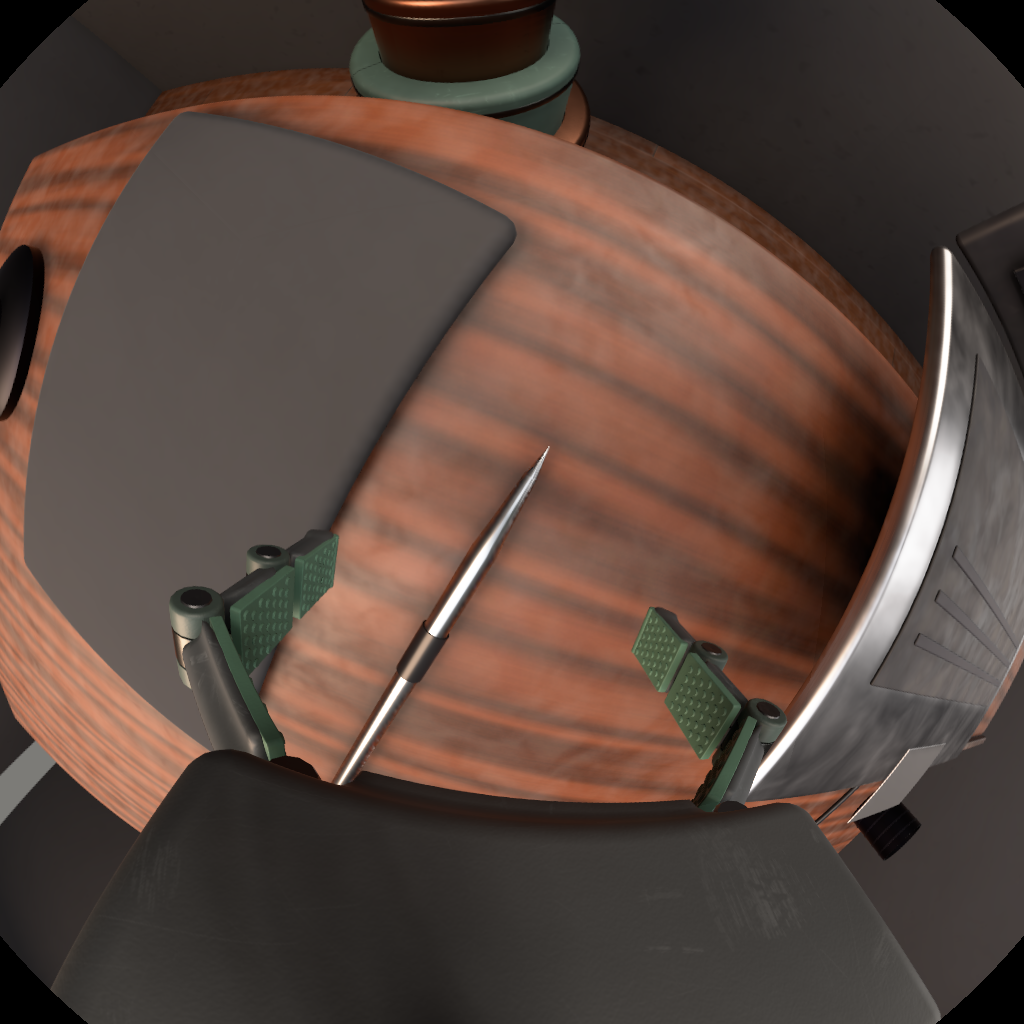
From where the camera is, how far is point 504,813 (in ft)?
0.137

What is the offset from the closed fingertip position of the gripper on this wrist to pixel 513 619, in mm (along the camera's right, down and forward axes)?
(9, 31, 84)

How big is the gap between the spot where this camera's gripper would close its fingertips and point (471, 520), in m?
0.076

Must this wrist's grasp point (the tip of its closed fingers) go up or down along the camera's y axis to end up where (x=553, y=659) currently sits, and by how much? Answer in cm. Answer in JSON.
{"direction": "down", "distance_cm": 6.3}

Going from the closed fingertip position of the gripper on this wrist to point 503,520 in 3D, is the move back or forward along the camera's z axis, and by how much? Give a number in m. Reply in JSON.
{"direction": "forward", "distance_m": 0.052}

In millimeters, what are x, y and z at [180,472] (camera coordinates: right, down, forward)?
(-209, -25, 191)

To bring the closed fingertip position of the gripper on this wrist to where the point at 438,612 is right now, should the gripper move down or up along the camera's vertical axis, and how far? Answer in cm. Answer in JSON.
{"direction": "down", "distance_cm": 2.2}

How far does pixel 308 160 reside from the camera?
153 millimetres

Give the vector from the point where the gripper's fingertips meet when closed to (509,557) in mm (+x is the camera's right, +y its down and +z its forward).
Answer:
(6, -10, 74)

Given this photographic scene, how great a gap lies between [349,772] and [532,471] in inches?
10.86

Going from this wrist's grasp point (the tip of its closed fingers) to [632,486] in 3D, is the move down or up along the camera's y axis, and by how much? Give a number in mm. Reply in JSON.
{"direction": "up", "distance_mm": 53}

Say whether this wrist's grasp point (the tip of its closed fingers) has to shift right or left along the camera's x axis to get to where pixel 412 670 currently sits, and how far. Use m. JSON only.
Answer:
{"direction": "left", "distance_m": 0.055}

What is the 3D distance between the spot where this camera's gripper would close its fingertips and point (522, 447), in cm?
9.6

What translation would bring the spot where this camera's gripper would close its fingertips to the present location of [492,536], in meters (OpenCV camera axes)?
(-0.003, -0.024, 0.053)

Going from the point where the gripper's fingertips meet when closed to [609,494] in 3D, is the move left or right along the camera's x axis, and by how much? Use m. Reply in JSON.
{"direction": "right", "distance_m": 0.066}

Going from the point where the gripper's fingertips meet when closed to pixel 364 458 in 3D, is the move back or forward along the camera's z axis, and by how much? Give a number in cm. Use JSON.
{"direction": "forward", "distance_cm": 4.1}

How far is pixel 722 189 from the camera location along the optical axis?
2.647 ft

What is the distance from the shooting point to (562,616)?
0.251 meters
